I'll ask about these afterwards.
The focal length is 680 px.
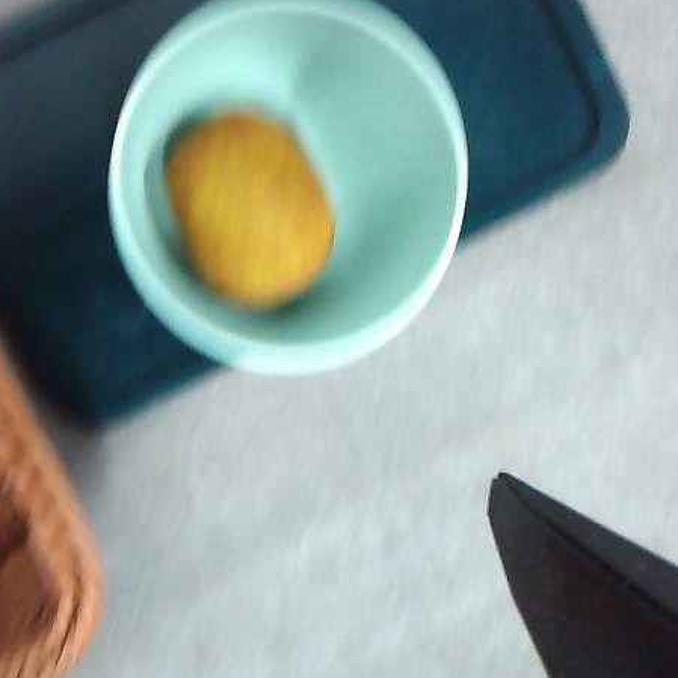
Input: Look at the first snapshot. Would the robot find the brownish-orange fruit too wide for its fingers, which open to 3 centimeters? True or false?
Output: true
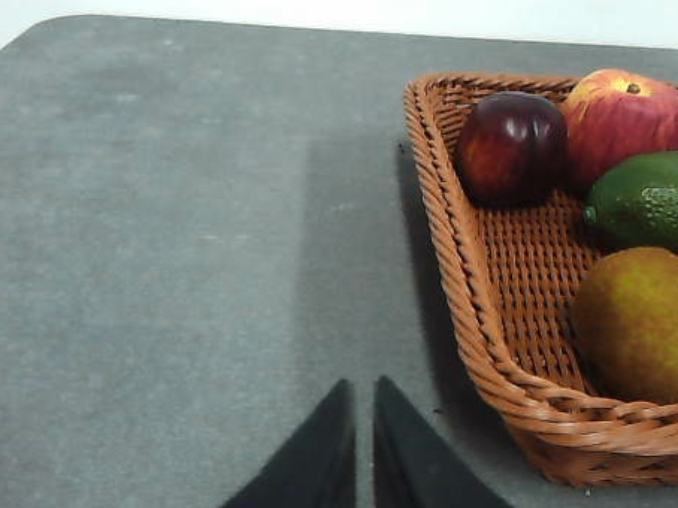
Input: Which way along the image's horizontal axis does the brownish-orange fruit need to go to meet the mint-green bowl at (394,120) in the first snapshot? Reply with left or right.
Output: right
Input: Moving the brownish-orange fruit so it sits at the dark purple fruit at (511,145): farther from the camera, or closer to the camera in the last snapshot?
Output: farther
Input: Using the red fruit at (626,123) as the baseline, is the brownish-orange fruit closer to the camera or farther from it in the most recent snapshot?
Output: closer
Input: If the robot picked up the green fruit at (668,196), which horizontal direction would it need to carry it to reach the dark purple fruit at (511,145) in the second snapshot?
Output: left
